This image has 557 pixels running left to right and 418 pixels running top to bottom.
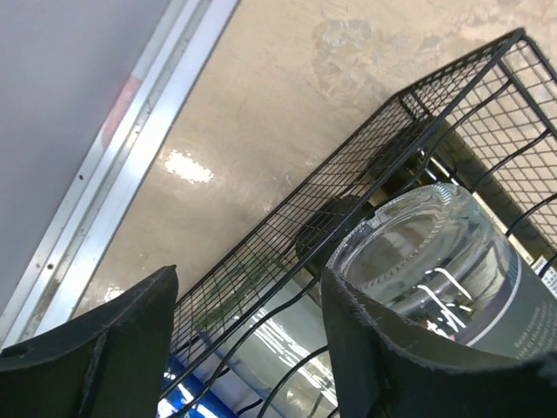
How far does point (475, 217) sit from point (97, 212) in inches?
11.44

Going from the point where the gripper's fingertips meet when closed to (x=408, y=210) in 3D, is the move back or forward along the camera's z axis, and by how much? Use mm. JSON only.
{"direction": "forward", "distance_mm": 46}

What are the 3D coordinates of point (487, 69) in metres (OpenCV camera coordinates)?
(0.117, -0.078, 0.212)

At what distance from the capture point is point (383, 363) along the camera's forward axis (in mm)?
73

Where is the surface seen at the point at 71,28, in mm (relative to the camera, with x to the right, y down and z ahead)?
(-125, -109, 221)

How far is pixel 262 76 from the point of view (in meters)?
0.331

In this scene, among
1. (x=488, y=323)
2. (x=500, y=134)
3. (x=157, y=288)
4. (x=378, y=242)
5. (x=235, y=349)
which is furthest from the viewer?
(x=500, y=134)

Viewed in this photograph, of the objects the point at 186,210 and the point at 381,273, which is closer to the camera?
the point at 381,273

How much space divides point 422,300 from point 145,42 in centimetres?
30.5

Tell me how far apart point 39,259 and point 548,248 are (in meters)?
0.422

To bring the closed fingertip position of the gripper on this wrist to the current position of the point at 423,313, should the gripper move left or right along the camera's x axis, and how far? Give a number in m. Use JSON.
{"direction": "right", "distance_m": 0.076}

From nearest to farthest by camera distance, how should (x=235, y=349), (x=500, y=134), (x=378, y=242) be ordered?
(x=378, y=242)
(x=235, y=349)
(x=500, y=134)

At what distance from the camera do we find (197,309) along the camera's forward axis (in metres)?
0.297

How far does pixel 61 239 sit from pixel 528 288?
338 mm

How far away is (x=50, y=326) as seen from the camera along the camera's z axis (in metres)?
0.314

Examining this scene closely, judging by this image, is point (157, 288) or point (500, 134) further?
point (500, 134)

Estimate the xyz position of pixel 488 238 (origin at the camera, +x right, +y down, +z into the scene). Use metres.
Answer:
(0.091, 0.013, 0.163)

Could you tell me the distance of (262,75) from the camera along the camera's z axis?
0.331 metres

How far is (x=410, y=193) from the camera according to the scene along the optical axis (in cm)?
19.9

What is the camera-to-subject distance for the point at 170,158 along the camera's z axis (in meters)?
0.318

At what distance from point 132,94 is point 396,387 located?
0.330 meters

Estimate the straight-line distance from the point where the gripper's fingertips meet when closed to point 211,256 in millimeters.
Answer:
187

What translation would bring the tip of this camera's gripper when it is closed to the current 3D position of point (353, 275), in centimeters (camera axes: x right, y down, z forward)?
(5.0, 0.8, 4.3)

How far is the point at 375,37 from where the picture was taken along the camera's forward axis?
13.73 inches

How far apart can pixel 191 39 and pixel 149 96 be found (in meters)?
0.063

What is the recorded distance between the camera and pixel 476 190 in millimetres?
278

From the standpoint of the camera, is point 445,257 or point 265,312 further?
point 265,312
